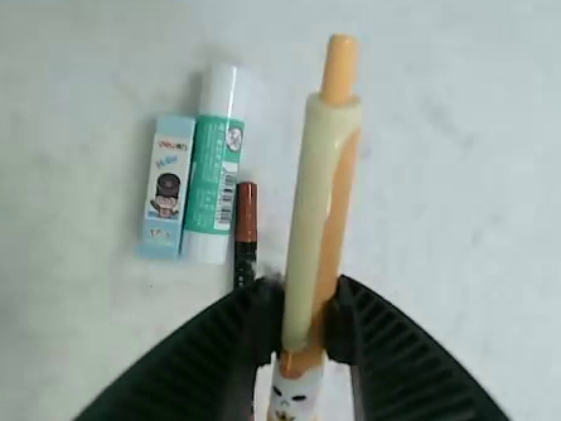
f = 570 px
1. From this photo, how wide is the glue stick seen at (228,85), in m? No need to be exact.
The glue stick seen at (228,85): about 0.02 meters.
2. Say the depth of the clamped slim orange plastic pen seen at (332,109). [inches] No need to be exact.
Approximately 5 inches.
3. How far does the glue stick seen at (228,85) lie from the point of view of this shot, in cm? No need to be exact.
23 centimeters or so.
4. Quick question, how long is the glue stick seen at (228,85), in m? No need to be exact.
Estimated 0.08 meters.
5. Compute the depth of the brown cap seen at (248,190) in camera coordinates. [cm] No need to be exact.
Depth: 25 centimeters.
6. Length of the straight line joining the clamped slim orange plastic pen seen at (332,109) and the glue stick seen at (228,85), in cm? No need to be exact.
Estimated: 13 centimeters.
